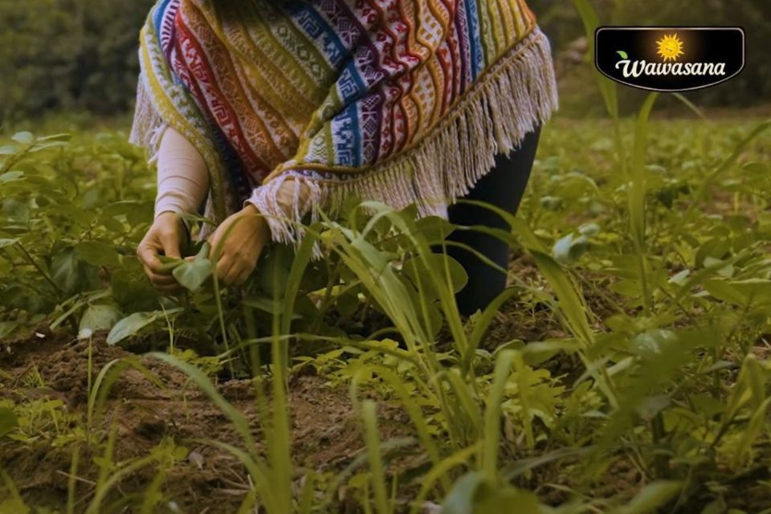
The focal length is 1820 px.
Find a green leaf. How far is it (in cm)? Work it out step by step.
Position in the image: (131, 326)
Edges: (107, 339), (160, 312)
Size in pixels = sqrt((160 - 107)**2 + (339 - 312)**2) = 59 px
True size ~ 10.5 cm
Distance = focal length * true size / size in pixels = 1820 * 10.5 / 59 = 323.9 cm
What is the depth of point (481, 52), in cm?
370.1
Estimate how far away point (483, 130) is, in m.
3.729
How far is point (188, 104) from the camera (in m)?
3.615
